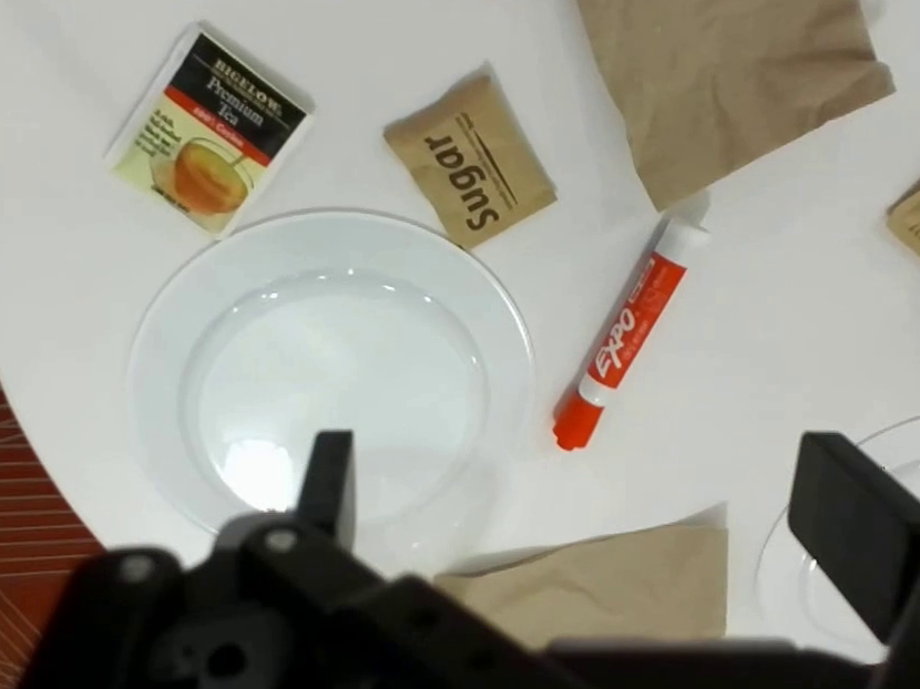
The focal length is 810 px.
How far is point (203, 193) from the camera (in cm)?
32.1
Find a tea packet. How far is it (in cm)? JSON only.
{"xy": [210, 131], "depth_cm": 30.9}
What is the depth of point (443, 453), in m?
0.396
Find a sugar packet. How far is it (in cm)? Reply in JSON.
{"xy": [469, 160], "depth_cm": 32.9}
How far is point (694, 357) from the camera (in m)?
0.396
